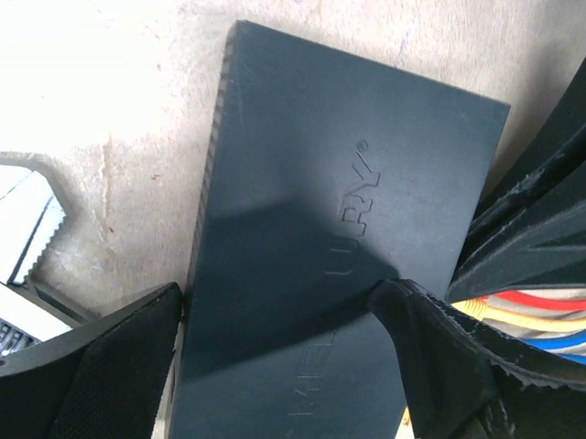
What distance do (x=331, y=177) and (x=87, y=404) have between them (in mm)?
89

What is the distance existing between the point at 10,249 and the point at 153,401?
0.062 m

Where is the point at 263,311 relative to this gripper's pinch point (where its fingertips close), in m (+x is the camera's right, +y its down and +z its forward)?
(-0.010, 0.006, -0.011)

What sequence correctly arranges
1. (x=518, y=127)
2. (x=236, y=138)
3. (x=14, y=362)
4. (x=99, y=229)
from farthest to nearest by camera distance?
(x=518, y=127)
(x=99, y=229)
(x=236, y=138)
(x=14, y=362)

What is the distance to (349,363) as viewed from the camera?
0.155 m

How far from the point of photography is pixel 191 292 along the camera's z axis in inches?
5.12

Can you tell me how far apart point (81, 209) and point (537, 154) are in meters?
0.164

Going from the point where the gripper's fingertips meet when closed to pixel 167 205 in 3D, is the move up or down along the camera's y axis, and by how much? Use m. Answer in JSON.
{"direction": "up", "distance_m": 0.031}

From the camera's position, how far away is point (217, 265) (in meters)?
0.127

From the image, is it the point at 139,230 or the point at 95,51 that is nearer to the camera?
the point at 95,51

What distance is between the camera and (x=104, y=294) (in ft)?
0.476

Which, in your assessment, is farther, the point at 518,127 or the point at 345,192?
the point at 518,127

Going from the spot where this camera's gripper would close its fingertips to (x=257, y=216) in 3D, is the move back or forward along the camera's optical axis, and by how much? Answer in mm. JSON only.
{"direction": "back", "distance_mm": 22}

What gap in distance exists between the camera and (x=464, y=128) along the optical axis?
0.448ft

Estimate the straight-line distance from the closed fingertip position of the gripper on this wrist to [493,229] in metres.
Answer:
0.083

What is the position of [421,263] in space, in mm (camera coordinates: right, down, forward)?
(50, 17, 149)

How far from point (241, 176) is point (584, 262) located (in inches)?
5.74

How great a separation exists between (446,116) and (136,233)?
11.6cm

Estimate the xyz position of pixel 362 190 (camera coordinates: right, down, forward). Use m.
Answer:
(0.024, -0.010, 0.133)

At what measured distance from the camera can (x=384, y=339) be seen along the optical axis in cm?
15.6

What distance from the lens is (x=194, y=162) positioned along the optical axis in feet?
0.459

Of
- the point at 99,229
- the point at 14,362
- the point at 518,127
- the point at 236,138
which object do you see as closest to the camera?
the point at 14,362

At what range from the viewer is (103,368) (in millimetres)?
86

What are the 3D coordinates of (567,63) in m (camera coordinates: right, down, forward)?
(0.127, -0.072, 0.174)

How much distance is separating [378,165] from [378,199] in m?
0.012

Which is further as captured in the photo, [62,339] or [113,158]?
[113,158]

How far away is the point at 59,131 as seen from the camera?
0.410ft
